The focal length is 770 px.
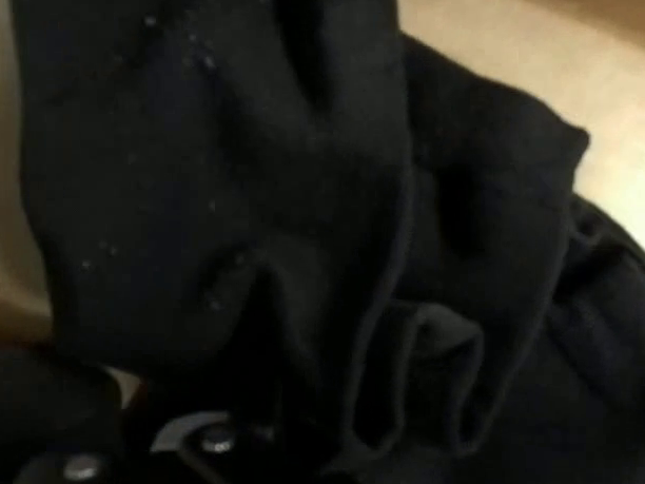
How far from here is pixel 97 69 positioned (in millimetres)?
155

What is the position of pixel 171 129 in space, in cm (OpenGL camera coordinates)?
(-2.9, 2.2, -15.4)

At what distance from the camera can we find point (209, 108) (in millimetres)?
153

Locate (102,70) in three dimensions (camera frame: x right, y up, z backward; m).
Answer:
(-0.043, 0.033, -0.155)

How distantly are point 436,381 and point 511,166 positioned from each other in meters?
0.046

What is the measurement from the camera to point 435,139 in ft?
0.530

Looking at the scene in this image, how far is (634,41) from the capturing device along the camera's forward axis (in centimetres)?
17.2

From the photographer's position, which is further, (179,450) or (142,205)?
(142,205)

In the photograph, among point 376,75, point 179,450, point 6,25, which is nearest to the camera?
point 179,450

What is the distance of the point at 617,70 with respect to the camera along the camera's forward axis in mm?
173

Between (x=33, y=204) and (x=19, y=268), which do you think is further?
(x=19, y=268)

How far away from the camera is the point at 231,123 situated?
153 millimetres

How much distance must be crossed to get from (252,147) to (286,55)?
0.019 meters

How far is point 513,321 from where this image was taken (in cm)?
15.4

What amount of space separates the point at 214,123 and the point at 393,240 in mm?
42

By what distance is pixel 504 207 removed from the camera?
0.509 ft

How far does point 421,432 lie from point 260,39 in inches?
3.34
